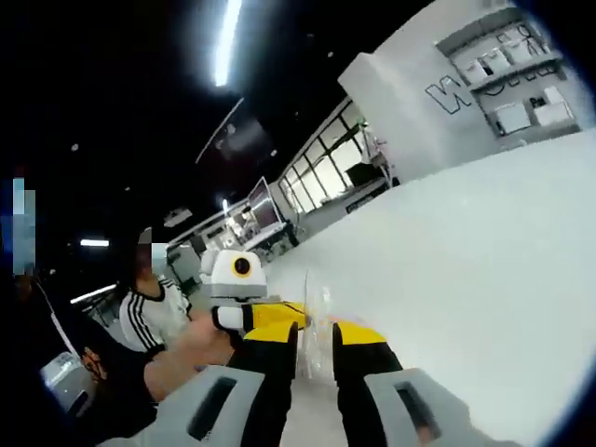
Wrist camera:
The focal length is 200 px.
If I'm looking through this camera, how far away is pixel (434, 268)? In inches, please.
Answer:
6.0in.
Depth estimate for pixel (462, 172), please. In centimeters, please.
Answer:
It's about 39.6cm away.
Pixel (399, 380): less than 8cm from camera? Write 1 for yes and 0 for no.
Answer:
1
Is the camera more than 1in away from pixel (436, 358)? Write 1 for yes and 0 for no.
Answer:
1
